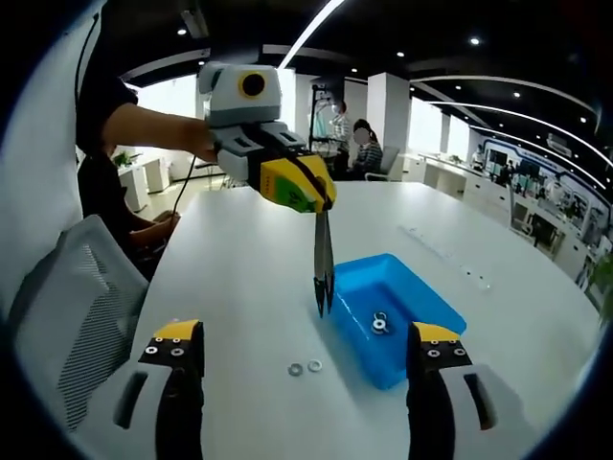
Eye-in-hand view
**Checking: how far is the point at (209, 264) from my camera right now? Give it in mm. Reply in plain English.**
It's about 329 millimetres away.

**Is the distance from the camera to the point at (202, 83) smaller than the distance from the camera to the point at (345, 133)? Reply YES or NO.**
YES.

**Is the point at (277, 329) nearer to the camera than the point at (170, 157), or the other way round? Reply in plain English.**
Looks like the point at (277, 329).

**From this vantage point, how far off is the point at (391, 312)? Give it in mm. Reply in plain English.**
Around 247 millimetres.

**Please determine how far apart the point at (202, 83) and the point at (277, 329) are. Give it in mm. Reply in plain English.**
Estimated: 286 millimetres.

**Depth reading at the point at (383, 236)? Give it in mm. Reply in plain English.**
Estimated at 443 millimetres.

